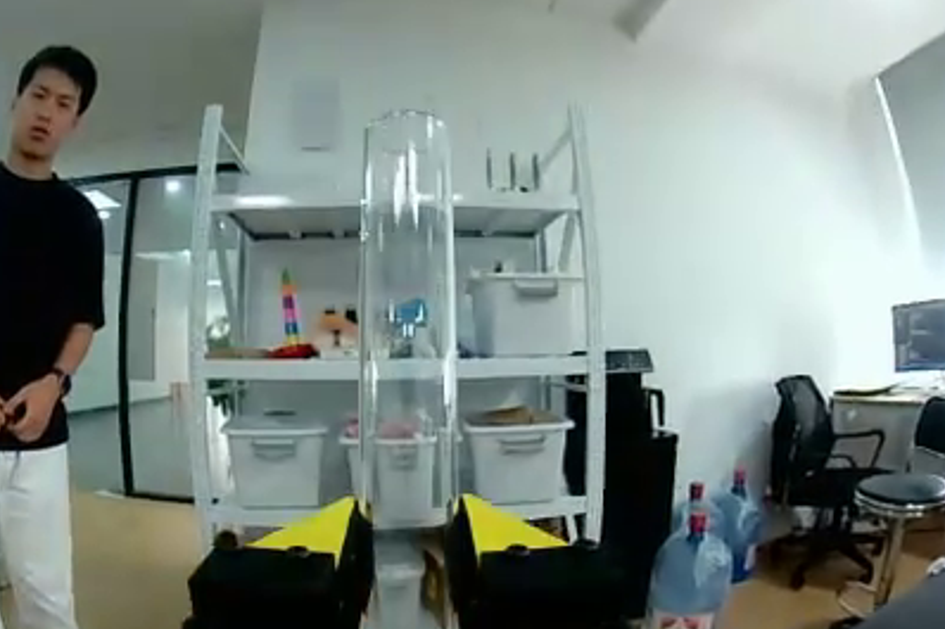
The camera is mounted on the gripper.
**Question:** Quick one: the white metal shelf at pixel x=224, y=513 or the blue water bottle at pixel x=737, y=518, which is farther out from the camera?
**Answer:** the blue water bottle

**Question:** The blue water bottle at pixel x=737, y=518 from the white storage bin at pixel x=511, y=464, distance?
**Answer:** 1.101 m

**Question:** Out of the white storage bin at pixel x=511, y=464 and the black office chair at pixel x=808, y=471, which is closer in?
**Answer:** the white storage bin

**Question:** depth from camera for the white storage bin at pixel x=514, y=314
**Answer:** 1.379 m

